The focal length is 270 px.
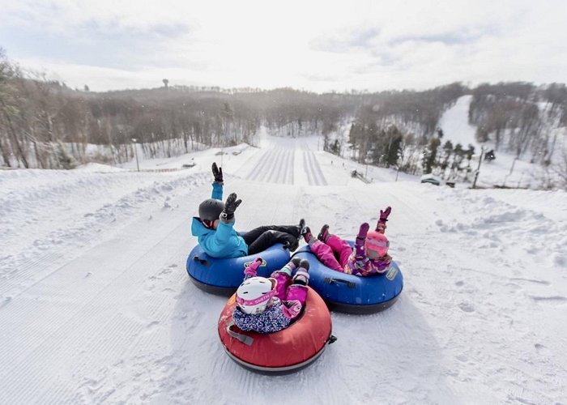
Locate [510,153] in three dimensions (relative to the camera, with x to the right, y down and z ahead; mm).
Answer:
(46604, -10052, 54438)

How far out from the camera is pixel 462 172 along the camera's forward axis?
146 ft

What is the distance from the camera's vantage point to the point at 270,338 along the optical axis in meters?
2.69

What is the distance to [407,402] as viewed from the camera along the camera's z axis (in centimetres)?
260

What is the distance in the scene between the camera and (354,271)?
385 cm

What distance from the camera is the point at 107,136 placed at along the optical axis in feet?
148

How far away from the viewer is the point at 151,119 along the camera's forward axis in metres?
51.3

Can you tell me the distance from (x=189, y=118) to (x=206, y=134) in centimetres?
461

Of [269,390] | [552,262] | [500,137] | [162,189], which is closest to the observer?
[269,390]

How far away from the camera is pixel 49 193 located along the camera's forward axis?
7.20m

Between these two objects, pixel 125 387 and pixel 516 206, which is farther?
pixel 516 206

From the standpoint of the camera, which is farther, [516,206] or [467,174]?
[467,174]

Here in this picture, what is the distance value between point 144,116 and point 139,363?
2355 inches

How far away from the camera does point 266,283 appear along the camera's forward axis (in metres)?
2.61

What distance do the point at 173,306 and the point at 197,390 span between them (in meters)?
1.40

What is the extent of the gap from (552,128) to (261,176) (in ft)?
237

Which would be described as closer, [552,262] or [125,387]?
[125,387]

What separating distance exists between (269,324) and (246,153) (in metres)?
38.2

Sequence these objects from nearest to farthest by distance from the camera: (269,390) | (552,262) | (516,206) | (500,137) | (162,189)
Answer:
(269,390), (552,262), (516,206), (162,189), (500,137)

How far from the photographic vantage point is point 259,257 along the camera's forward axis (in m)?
3.92

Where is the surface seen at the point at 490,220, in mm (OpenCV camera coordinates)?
(4883, 430, 6262)

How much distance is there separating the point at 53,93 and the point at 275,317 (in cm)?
3921

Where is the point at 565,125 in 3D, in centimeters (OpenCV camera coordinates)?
(6129, -1662, 5762)
